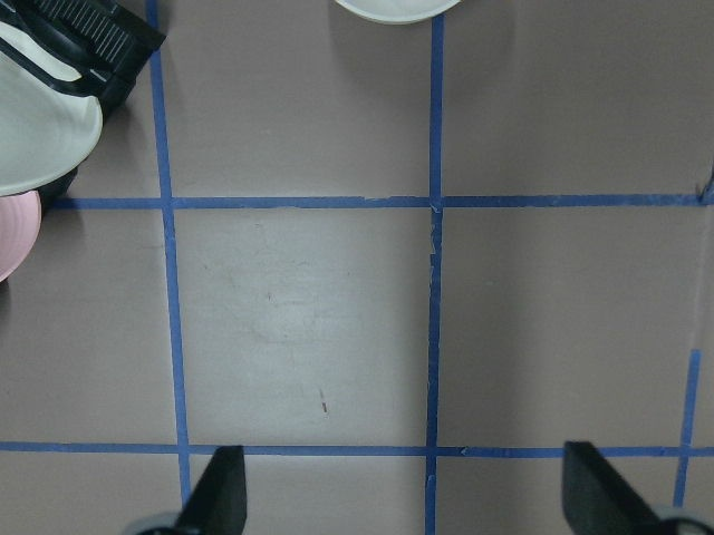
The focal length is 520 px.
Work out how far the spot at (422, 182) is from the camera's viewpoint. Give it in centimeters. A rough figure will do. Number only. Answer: 46
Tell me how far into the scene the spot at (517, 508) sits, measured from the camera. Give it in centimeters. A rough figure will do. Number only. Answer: 51
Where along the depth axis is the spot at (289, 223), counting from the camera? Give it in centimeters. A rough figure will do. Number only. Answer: 47
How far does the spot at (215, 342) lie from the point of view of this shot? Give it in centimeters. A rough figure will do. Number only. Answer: 49
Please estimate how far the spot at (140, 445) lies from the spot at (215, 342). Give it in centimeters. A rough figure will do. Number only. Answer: 13
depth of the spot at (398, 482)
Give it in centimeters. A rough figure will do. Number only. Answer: 51
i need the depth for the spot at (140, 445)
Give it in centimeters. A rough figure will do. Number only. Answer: 51
